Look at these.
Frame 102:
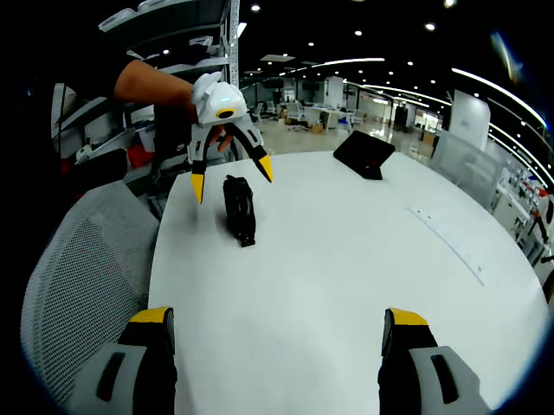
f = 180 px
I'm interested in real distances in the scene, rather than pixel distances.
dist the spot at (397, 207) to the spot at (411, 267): 7.8 inches
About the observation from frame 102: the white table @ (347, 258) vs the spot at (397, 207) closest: The white table @ (347, 258)
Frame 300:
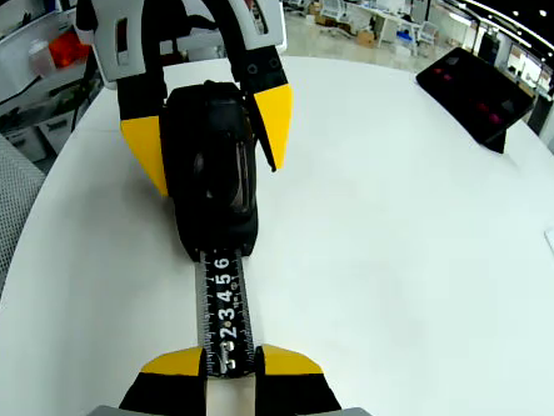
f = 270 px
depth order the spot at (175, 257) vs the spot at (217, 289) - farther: The spot at (175, 257)
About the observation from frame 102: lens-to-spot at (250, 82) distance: 167.1 inches
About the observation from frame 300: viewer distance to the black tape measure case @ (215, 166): 4.5 inches
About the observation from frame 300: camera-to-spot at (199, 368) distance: 3.0 inches
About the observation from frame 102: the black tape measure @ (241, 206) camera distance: 11.2 inches
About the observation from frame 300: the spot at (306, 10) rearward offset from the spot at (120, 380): 144.7 inches
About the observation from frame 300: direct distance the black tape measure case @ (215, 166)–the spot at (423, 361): 6.3 inches
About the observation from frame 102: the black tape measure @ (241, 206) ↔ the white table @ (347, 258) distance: 7.4 inches
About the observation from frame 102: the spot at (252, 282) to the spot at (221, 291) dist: 1.7 inches
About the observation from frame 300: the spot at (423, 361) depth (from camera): 4.7 inches
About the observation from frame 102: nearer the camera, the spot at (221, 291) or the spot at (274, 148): The spot at (221, 291)
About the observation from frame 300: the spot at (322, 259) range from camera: 6.4 inches
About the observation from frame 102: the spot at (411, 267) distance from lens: 9.7 inches
